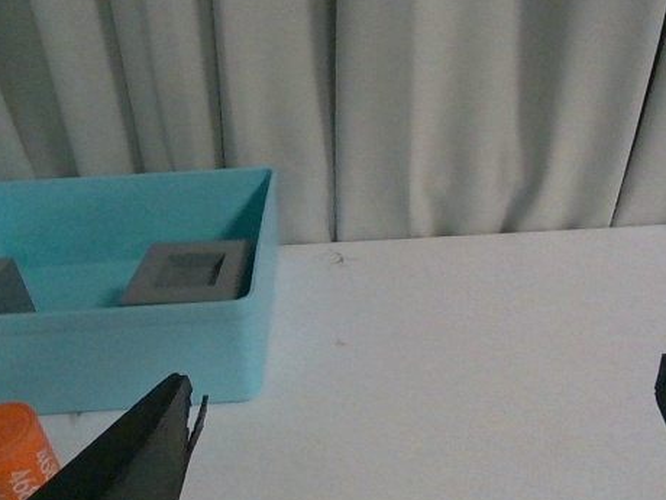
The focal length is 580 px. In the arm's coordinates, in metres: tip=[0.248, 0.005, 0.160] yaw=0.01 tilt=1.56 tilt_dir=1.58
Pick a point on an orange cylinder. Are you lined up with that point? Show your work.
Orange cylinder: at (0, 452)
Spot straight below the gripper: below the picture
Error right in the picture ≈ -0.211 m
Error up in the picture ≈ 0.139 m
Picture right, in the arm's axes = (cos(yaw), sin(yaw)) = (cos(0.01), sin(0.01)) = (1.000, 0.010)
Picture up, in the arm's axes = (-sin(yaw), cos(yaw)) = (-0.010, 1.000)
Move = error right × picture right + error up × picture up = -0.211 × (1.000, 0.010) + 0.139 × (-0.010, 1.000) = (-0.212, 0.137) m
Target = tip + move = (0.248, 0.005) + (-0.212, 0.137) = (0.036, 0.142) m
Distance to move = √((-0.212)² + 0.137²) = 0.252 m
Lined up (within 0.02 m)? 0.252 ≥ 0.02, so no
